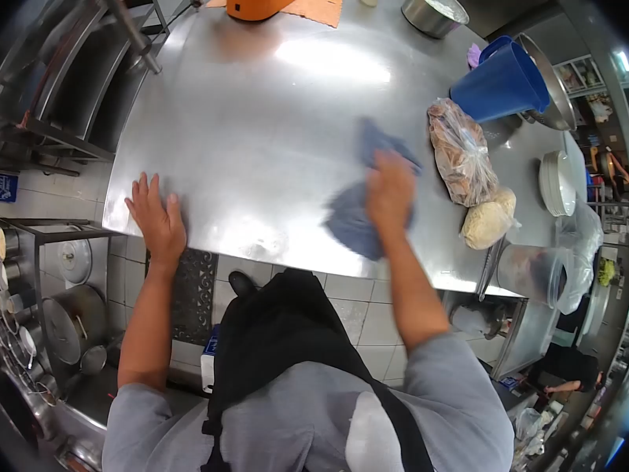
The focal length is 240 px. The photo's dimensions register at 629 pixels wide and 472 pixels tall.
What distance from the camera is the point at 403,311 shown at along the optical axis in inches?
14.76

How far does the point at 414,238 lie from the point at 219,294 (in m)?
1.101

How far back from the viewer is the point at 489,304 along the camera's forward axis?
1.206 m

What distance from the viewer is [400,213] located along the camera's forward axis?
1.467ft

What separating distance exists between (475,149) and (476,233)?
0.203 metres

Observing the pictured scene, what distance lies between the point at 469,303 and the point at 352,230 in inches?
49.78

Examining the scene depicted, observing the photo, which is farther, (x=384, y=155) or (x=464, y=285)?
(x=464, y=285)

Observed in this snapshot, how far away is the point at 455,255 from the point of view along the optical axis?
537 millimetres

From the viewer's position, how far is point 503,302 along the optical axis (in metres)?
1.232

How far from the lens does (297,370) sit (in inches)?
11.25

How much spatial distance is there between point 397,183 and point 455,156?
16.9cm

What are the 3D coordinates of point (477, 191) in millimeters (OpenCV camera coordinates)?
(384, -106, 469)

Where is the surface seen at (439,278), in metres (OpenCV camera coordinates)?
(0.305, 0.101, 0.530)

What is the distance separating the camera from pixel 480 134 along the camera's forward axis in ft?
1.529

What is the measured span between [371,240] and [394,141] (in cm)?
22.3

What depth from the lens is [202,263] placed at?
1.215 meters

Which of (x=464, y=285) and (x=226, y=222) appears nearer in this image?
(x=226, y=222)

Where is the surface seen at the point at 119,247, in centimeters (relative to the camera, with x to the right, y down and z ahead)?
(-108.5, 5.5, 102.6)

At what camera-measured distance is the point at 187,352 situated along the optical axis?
1335 millimetres

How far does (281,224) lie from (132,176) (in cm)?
33.5
